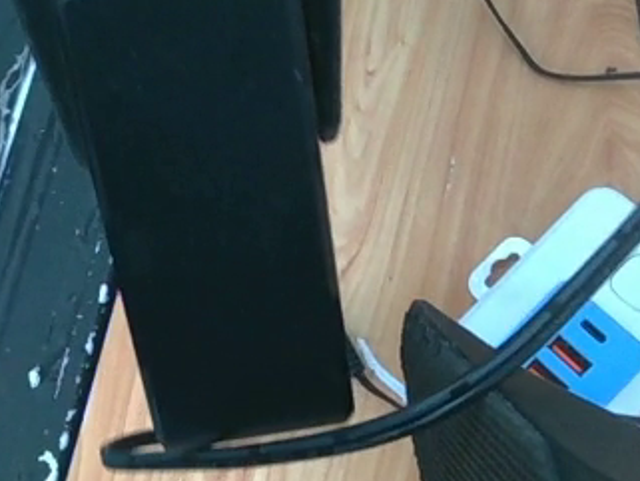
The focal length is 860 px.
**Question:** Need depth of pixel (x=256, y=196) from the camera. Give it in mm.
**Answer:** 110 mm

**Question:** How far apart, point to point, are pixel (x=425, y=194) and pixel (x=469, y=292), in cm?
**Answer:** 4.0 cm

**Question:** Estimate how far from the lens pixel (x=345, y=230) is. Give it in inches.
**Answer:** 12.8 in

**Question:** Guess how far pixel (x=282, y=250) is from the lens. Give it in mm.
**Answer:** 113 mm

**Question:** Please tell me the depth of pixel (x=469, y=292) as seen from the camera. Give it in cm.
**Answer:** 31.2 cm

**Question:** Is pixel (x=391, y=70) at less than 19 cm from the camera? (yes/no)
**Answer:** no

